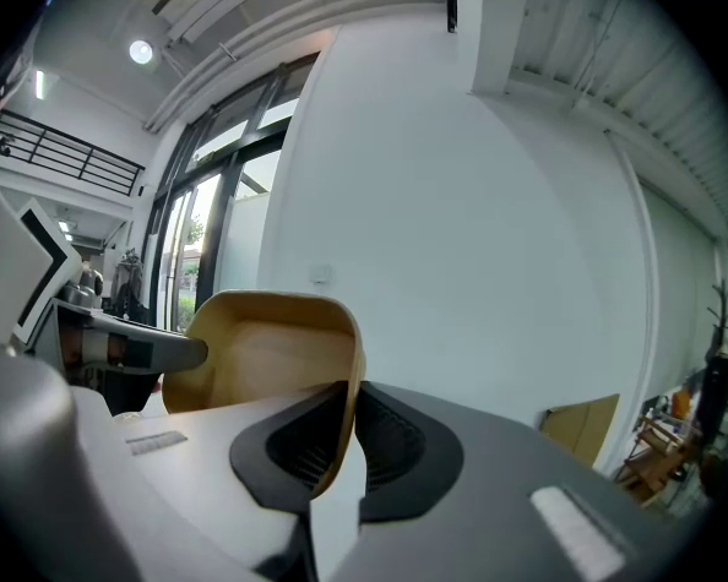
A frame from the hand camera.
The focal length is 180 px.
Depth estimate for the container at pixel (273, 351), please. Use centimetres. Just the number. 14.6
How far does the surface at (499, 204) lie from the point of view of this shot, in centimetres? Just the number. 64.8
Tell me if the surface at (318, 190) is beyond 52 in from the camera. no
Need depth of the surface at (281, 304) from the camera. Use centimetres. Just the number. 14.5
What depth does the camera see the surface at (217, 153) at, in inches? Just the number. 57.1
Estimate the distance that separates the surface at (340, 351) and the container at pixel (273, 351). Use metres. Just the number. 0.060
